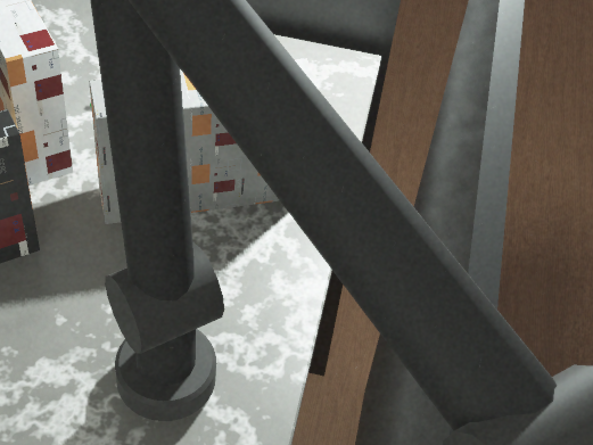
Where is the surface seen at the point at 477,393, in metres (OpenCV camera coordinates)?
(0.089, 0.084, 0.490)

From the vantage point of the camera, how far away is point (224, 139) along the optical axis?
1.041 meters

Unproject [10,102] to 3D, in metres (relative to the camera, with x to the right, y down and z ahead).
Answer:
(-0.300, -0.126, 1.040)

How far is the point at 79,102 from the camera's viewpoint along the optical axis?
3.993ft

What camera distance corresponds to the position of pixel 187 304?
0.845 meters

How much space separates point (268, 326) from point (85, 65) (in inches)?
17.87

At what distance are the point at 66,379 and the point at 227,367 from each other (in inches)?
6.18

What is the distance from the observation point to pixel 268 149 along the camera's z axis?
21.53 inches

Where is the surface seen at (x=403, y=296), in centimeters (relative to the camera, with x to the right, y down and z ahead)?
(5.5, 3.8, 50.8)

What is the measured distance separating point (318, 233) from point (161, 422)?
0.471m

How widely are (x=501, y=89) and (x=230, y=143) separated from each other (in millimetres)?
383

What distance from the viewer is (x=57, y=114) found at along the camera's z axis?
3.498 feet

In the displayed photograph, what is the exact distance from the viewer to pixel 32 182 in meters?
1.122

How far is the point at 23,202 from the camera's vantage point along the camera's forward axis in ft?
3.279

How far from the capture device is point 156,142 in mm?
721

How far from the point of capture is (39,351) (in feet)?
3.234

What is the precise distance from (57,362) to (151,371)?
0.119 metres
